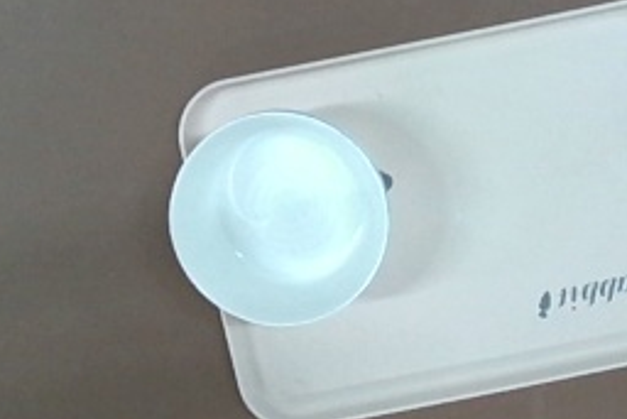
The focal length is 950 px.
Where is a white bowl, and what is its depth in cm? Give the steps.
Pixel: (280, 216)
Endpoints: (170, 220), (388, 220)
Size in pixels = 388 - 170 = 218 px
Physical size ~ 12.0 cm
Distance = focal length * physical size / size in pixels = 950 * 12.0 / 218 = 52.3 cm
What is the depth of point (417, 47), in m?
0.559
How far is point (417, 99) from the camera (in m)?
0.564
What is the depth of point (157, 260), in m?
0.576
